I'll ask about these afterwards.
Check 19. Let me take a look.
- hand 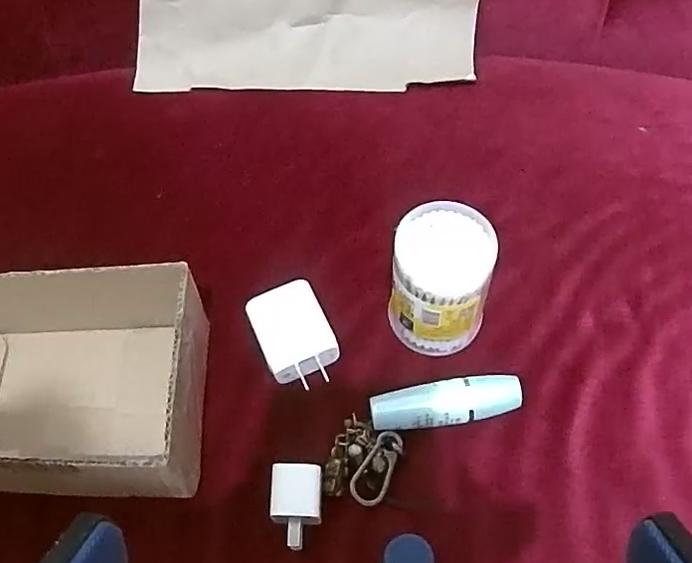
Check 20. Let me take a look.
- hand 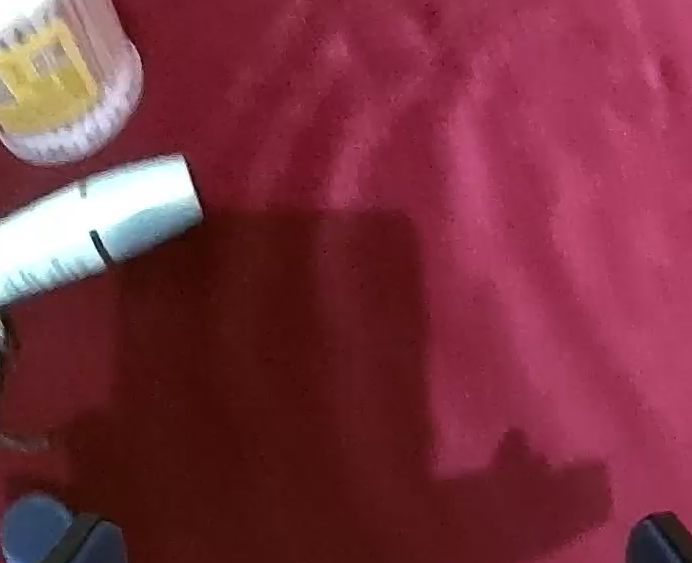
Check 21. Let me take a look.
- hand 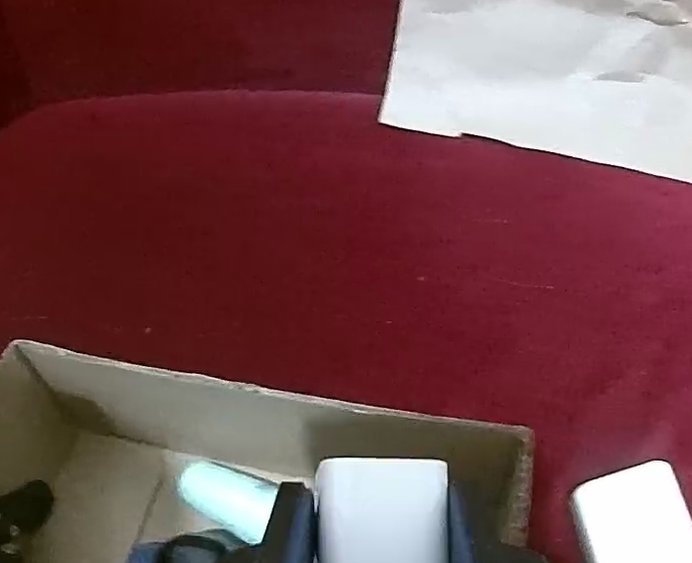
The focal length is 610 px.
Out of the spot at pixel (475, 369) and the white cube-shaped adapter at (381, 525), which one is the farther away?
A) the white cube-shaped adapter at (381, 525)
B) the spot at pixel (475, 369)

B) the spot at pixel (475, 369)

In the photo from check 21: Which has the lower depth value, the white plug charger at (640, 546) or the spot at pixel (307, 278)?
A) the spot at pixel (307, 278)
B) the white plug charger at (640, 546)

B) the white plug charger at (640, 546)

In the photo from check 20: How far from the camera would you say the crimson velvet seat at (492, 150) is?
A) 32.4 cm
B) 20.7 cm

B) 20.7 cm

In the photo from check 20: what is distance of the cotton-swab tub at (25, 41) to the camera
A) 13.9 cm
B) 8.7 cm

A) 13.9 cm

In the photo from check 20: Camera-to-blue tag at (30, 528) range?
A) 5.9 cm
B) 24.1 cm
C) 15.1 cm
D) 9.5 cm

C) 15.1 cm

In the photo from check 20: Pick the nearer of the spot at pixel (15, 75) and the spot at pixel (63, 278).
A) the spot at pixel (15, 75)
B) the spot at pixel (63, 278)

A) the spot at pixel (15, 75)

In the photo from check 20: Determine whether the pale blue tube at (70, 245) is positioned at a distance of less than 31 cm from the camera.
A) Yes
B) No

A) Yes

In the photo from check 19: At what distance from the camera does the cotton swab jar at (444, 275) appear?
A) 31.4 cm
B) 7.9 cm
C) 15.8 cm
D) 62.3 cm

A) 31.4 cm

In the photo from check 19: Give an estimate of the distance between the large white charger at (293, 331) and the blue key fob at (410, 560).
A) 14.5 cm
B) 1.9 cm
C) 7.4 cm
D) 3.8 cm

A) 14.5 cm

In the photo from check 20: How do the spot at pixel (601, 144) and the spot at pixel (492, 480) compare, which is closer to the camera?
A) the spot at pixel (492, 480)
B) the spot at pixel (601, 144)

A) the spot at pixel (492, 480)

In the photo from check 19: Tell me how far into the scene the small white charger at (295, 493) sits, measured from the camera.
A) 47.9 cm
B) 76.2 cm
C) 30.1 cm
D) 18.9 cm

C) 30.1 cm

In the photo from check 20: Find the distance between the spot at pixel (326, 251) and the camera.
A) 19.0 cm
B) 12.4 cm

A) 19.0 cm

